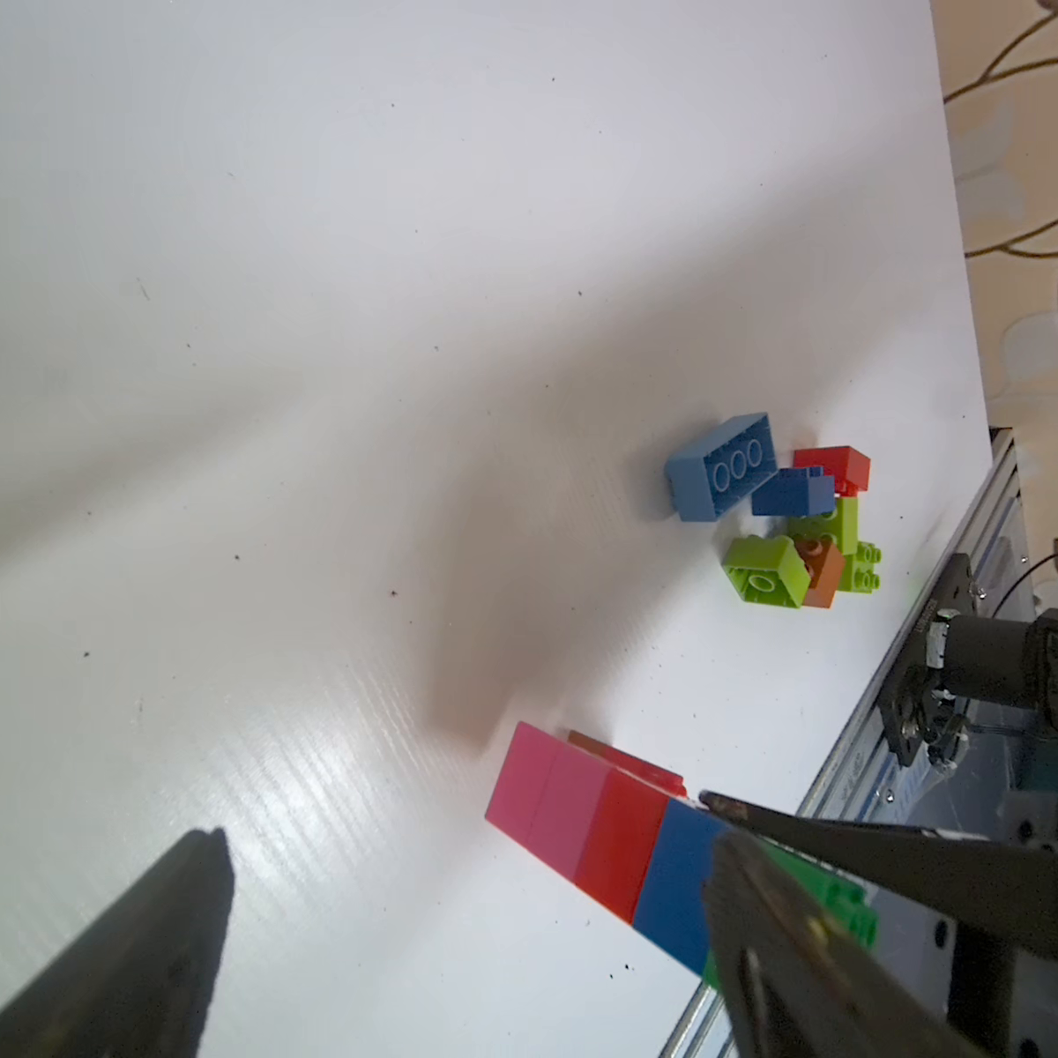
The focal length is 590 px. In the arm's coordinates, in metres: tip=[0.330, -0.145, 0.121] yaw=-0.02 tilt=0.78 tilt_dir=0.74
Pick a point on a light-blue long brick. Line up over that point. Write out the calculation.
Light-blue long brick: at (720, 469)
Where the gripper would land: (266, 714)
Error right in the image ~ 0.209 m
Error up in the image ~ 0.083 m
Image right, in the arm's axes = (cos(yaw), sin(yaw)) = (cos(-0.02), sin(-0.02)) = (1.000, -0.020)
Image up, in the arm's axes = (-sin(yaw), cos(yaw)) = (0.020, 1.000)
Move = error right * image right + error up * image up = 0.209 * (1.000, -0.020) + 0.083 * (0.020, 1.000) = (0.211, 0.079) m
New position = tip + move = (0.330, -0.145) + (0.211, 0.079) = (0.541, -0.066) m
Distance to move = sqrt(0.211**2 + 0.079**2) = 0.225 m
Already lined up (within 0.02 m)? 0.225 >= 0.02, so no
